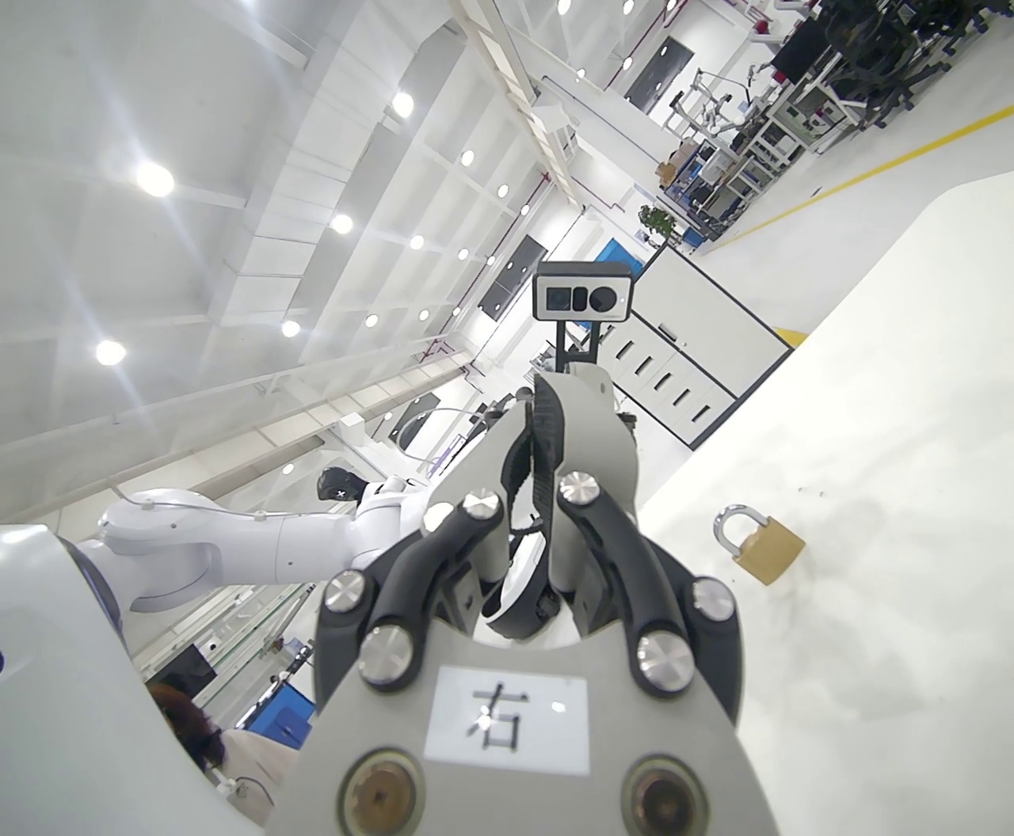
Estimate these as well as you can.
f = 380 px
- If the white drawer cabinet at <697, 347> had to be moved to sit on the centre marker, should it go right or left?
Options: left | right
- left
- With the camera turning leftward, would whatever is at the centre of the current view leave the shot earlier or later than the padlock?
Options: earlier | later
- later
